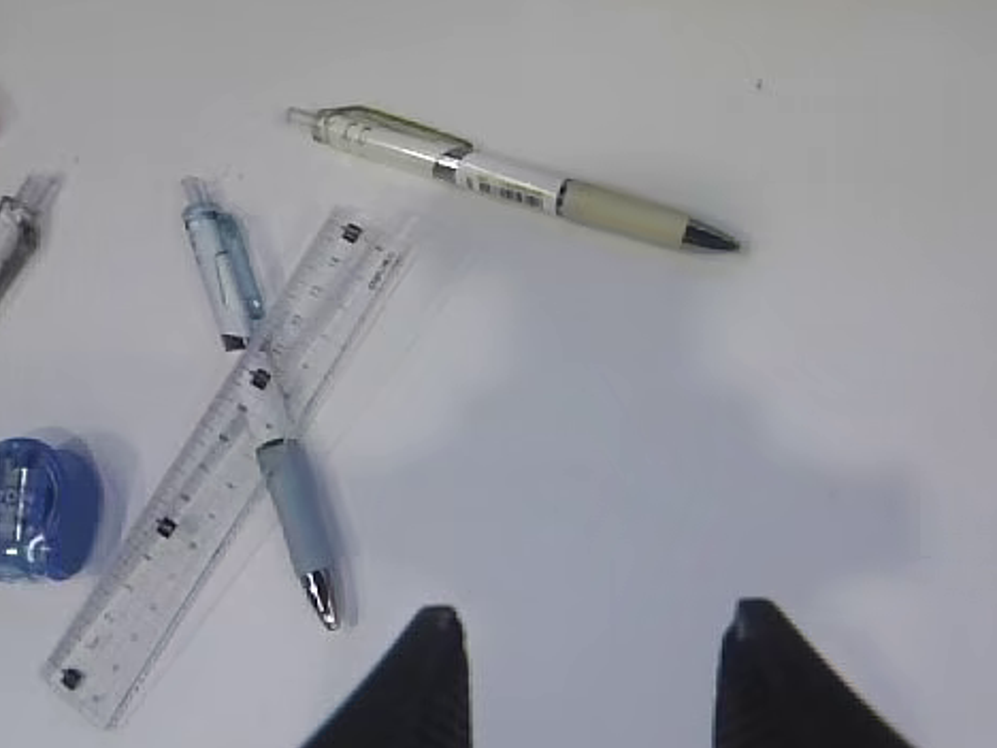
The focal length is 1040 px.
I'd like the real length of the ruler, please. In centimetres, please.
Somewhere around 16.2 cm.

